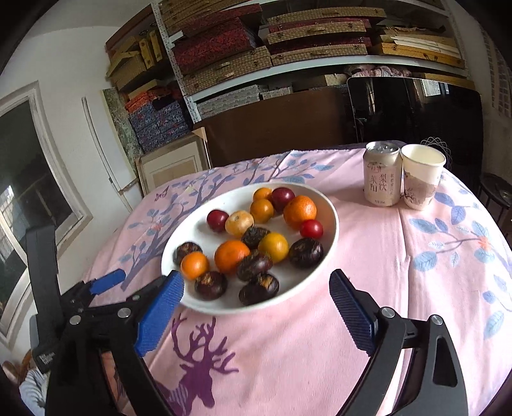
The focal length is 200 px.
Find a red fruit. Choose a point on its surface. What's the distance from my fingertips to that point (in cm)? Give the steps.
Where the fingertips would meet: at (259, 272), depth ~ 12.9 cm
Red fruit: at (216, 220), depth ~ 31.0 cm
Ahead = object depth - fingertip depth = 31.0 - 12.9 = 18.1 cm
Right of the fingertips ~ -6.7 cm
Down from the fingertips ~ -3.3 cm
Distance = sqrt(ahead**2 + right**2 + down**2) = sqrt(18.1**2 + (-6.7)**2 + (-3.3)**2) = 19.6 cm
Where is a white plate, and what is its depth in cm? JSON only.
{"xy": [194, 228], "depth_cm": 33.6}
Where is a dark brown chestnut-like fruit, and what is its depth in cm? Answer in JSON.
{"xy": [306, 252], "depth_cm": 20.7}
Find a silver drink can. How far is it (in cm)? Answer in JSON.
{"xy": [381, 158], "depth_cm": 22.6}
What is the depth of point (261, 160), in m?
0.548
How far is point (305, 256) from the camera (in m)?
0.206
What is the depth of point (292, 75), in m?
0.934
